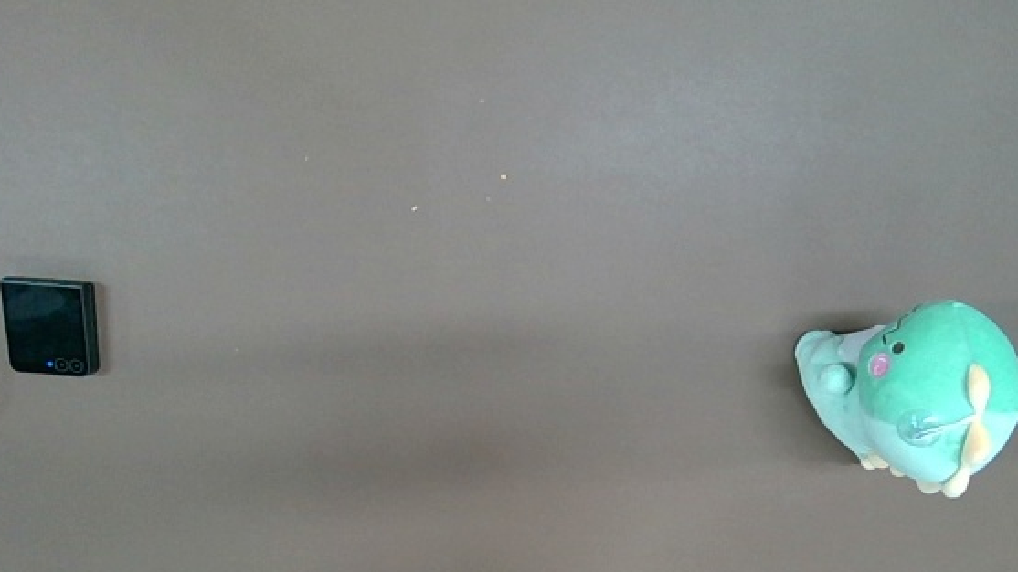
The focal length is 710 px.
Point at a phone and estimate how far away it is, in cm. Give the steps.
Position in the image: (52, 326)
Opposite edges: (4, 326), (97, 326)
Span in pixels = 97 - 4 = 93 px
Physical span ~ 7.9 cm
Distance from the camera = focal length * physical span / span in pixels = 710 * 7.9 / 93 = 60.3 cm
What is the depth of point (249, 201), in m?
0.599
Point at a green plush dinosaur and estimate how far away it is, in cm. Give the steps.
Position in the image: (923, 393)
Opposite edges: (898, 318), (939, 492)
Span in pixels = sqrt((939 - 898)**2 + (492 - 318)**2) = 179 px
Physical span ~ 12.4 cm
Distance from the camera = focal length * physical span / span in pixels = 710 * 12.4 / 179 = 49.2 cm
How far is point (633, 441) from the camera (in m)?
0.644
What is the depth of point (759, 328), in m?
0.617
